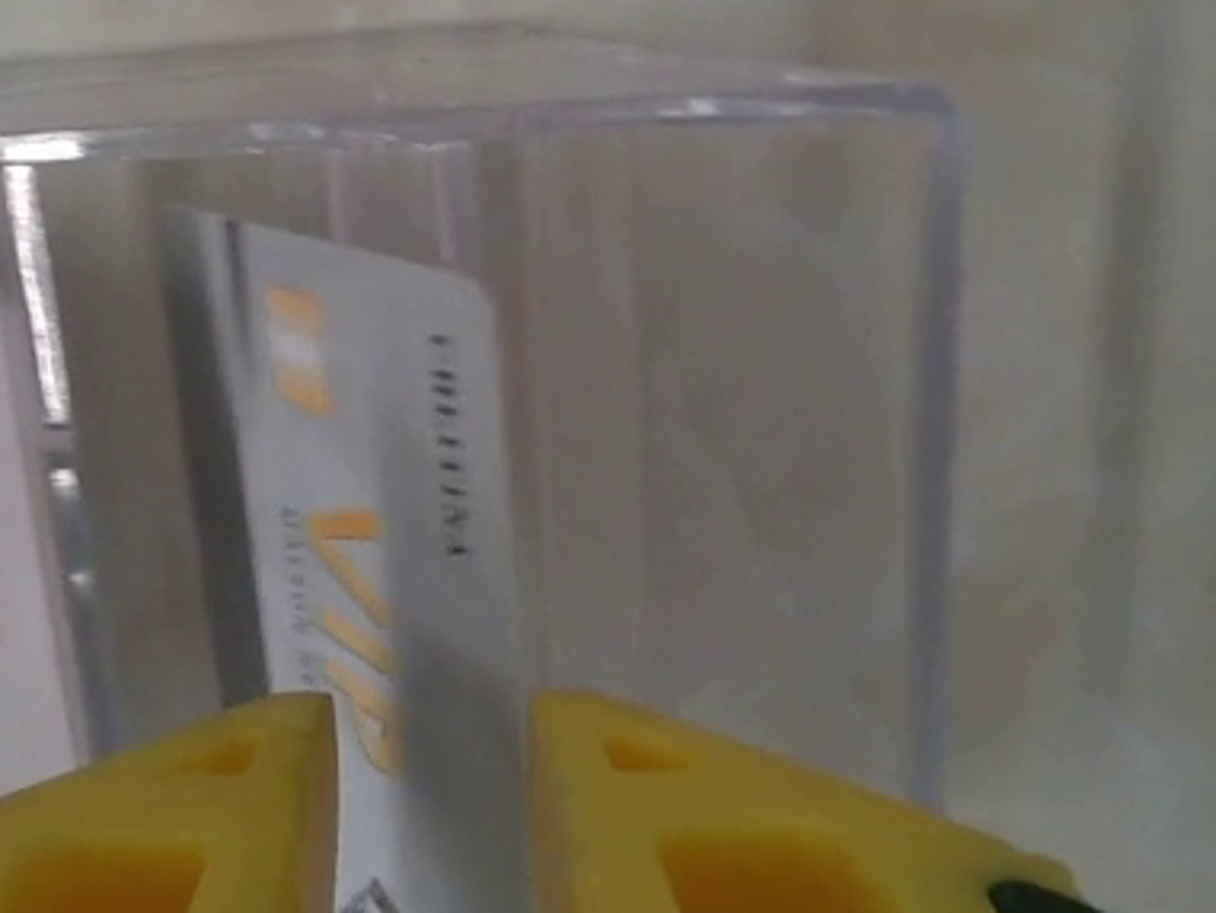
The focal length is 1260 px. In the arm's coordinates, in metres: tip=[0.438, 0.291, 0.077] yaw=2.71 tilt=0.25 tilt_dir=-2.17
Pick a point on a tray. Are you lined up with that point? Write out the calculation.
Tray: pixel (748, 330)
Spot straight below the gripper: (431, 697)
Offset right in the image: about 0.041 m
Offset up in the image: about 0.016 m
Image right, in the arm's axes = (cos(yaw), sin(yaw)) = (cos(2.71), sin(2.71)) = (-0.908, 0.418)
Image up, in the arm's axes = (-sin(yaw), cos(yaw)) = (-0.418, -0.908)
Move = offset right * image right + offset up * image up = 0.041 * (-0.908, 0.418) + 0.016 * (-0.418, -0.908) = (-0.044, 0.003) m
New position = tip + move = (0.438, 0.291) + (-0.044, 0.003) = (0.394, 0.294) m
Distance to move = sqrt((-0.044)^2 + 0.003^2) = 0.044 m
Lined up (within 0.02 m)? 0.044 >= 0.02, so no
